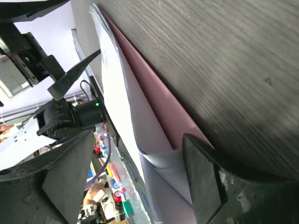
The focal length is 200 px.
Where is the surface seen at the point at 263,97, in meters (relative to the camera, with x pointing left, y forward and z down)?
(-0.051, 0.093, -0.007)

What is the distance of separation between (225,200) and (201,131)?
0.076m

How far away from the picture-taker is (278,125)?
90mm

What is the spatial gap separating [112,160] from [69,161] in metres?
0.648

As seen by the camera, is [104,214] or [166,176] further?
[104,214]

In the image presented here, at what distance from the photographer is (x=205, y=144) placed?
11.5 cm

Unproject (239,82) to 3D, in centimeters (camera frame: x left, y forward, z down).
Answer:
(-4.4, 10.2, -1.5)

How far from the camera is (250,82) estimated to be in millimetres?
96

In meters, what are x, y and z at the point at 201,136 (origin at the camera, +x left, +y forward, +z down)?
(-0.036, 0.142, 0.017)

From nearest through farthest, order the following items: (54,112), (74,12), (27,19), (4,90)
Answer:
(4,90) < (27,19) < (54,112) < (74,12)

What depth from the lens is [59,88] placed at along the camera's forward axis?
288 millimetres

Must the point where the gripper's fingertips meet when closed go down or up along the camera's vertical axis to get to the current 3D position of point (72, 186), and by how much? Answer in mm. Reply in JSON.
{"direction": "down", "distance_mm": 21}

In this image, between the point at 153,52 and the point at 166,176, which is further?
the point at 153,52

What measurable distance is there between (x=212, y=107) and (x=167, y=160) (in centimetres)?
5.0

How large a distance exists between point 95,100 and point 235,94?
1.393 feet

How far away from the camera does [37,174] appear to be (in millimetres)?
69

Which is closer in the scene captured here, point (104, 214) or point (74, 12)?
point (74, 12)

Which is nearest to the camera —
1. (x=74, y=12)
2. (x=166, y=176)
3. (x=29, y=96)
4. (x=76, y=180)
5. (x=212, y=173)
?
(x=212, y=173)

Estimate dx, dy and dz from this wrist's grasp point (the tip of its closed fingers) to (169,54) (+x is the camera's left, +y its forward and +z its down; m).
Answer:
(-0.024, 0.004, -0.061)

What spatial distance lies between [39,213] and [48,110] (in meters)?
0.418

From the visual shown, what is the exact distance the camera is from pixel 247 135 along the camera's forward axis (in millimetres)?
108

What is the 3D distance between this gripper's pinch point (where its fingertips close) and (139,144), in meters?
0.014

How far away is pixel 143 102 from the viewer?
7.45 inches

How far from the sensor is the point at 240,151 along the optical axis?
11.7 cm

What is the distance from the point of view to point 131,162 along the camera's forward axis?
16.89 inches

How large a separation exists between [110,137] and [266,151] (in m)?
0.477

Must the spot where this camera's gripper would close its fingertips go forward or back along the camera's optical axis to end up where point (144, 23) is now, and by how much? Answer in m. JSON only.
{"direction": "forward", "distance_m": 0.024}
